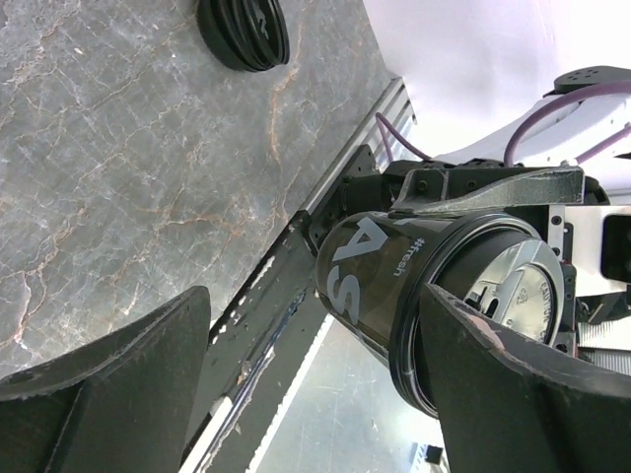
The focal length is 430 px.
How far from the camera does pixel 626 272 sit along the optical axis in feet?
0.828

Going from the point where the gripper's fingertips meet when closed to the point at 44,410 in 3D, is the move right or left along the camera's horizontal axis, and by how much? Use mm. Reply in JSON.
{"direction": "left", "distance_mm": 36}

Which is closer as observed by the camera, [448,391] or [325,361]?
[448,391]

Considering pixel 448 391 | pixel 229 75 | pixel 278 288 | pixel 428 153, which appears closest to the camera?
pixel 448 391

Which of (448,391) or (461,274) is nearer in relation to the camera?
(448,391)

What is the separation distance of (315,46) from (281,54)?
0.125m

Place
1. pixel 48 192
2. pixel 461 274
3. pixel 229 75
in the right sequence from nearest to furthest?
pixel 461 274, pixel 48 192, pixel 229 75

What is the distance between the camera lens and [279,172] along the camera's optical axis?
1.485 ft

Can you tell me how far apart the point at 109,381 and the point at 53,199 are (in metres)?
0.238

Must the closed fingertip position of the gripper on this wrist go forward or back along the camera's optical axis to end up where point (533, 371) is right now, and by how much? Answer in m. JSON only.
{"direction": "back", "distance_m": 0.076}

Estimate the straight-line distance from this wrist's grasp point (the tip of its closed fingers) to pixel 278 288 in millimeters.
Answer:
296

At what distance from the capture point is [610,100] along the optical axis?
1.471 feet

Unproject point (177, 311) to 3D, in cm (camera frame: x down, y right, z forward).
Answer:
(2.0, -3.6, 11.2)

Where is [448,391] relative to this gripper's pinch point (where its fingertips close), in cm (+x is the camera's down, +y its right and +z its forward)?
(2.2, 3.6, -3.7)

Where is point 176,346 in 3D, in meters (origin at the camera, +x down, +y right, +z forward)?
(0.029, -0.036, 0.111)

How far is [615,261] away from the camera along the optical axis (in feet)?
0.844

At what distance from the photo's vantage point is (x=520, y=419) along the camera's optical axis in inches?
2.86

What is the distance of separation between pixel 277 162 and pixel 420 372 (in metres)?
0.330

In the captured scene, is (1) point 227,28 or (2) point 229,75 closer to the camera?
(1) point 227,28

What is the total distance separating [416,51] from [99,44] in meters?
0.535

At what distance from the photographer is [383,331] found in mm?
166

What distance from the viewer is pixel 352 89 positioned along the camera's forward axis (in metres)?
0.594

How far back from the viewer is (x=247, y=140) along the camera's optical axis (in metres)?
0.417

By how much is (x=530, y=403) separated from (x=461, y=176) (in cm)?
20.6

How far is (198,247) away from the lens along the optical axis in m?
0.360

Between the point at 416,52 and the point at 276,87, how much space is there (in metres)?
0.348

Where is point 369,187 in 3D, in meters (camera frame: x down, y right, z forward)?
(-0.057, 0.063, 0.501)
